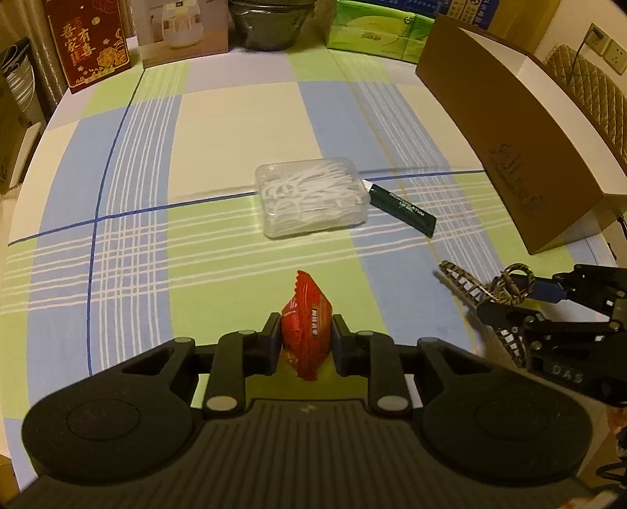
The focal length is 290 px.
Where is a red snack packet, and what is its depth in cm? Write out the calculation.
Pixel: (308, 313)
Endpoints: (304, 380), (308, 273)
Size in pixels = sqrt((308 - 304)^2 + (380 - 273)^2) = 107 px
Real size ≈ 5.1 cm
Distance from the camera = focal length * real size / size in pixels = 290 * 5.1 / 107 = 13.8 cm
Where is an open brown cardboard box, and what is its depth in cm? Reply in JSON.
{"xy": [510, 157], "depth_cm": 25.8}
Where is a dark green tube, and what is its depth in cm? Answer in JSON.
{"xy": [404, 210], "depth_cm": 24.4}
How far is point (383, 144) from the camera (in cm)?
29.1
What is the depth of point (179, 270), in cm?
20.2
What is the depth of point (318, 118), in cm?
29.8
